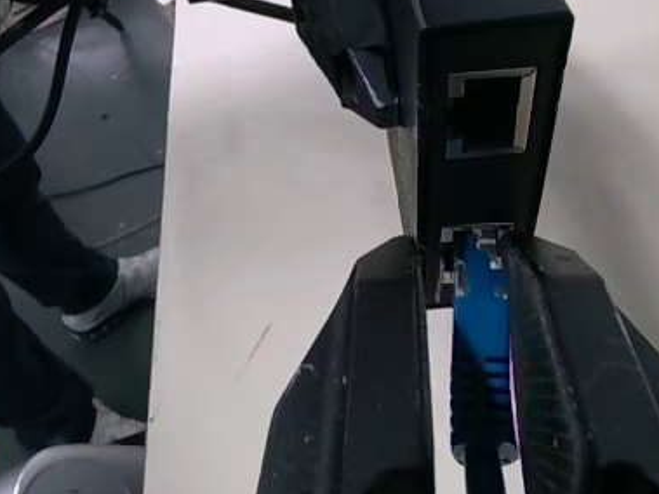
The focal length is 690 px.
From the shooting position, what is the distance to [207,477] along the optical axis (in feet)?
0.760

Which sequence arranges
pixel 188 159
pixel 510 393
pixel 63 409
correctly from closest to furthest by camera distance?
pixel 510 393 → pixel 188 159 → pixel 63 409

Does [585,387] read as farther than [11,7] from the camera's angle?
No

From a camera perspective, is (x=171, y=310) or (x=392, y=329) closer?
(x=392, y=329)

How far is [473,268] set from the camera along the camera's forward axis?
3.63 inches

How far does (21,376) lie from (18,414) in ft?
0.201

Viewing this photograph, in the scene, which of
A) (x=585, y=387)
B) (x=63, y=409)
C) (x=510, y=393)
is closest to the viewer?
(x=585, y=387)

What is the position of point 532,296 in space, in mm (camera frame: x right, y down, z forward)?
(23, 6, 77)

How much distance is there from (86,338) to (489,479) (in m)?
1.185

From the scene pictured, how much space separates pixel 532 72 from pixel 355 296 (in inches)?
1.41

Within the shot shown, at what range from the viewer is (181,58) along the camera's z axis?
393mm

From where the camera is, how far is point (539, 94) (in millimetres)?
85

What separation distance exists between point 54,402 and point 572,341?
106.0 centimetres

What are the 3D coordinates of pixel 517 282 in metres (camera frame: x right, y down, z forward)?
(0.023, 0.004, 0.083)

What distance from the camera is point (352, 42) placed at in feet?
0.339

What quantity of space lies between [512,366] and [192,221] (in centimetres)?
23.9

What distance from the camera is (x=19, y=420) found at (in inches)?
39.63

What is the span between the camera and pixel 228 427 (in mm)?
239

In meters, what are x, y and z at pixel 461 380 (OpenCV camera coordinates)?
(0.018, 0.018, 0.093)

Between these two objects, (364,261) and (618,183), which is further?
(618,183)

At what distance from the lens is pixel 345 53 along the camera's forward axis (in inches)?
4.14

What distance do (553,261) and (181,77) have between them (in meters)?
0.331

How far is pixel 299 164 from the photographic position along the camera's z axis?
301 millimetres
